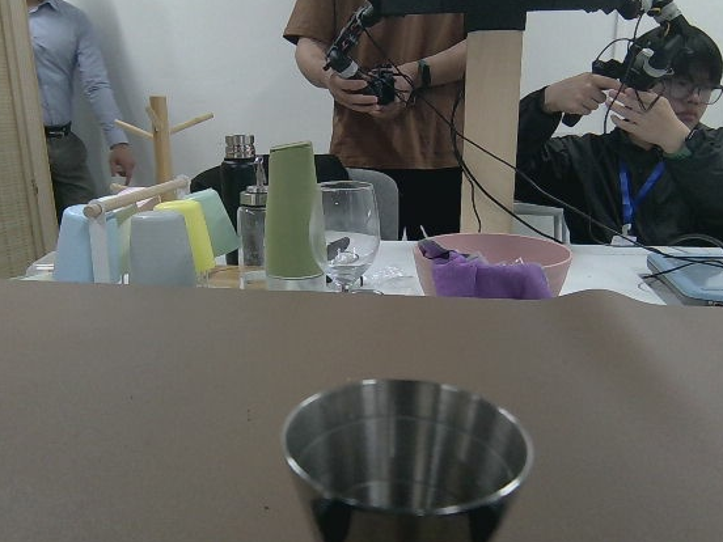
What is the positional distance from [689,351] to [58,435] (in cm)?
42.1

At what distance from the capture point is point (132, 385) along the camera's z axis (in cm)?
39.3

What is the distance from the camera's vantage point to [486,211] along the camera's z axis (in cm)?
112.8

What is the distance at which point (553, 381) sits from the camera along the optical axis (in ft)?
1.303

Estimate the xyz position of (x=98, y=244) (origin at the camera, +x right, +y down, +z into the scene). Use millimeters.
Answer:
(-288, -29, 664)

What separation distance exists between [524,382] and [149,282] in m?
0.434

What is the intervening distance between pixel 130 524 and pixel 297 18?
150.8cm

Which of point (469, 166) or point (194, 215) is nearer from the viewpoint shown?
point (194, 215)

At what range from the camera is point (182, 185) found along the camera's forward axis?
85.2 centimetres

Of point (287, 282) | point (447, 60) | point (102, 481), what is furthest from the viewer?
point (447, 60)

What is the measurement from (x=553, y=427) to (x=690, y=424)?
79 millimetres

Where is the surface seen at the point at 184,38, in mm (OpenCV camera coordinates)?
(-699, -916, 2388)

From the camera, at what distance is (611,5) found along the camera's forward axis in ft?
3.408

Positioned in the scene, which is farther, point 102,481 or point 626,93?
point 626,93

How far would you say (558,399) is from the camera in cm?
37.2

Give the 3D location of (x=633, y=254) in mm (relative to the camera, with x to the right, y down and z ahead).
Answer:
(503, -30, 1135)

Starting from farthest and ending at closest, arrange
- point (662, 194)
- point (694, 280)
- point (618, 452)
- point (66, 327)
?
point (662, 194) > point (694, 280) > point (66, 327) > point (618, 452)

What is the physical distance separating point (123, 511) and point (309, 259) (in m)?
0.436

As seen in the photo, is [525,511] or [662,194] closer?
[525,511]

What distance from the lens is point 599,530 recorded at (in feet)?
0.856

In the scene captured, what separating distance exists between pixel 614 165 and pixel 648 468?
3.884ft

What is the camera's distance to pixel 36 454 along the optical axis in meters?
0.316

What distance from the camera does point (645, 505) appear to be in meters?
0.276
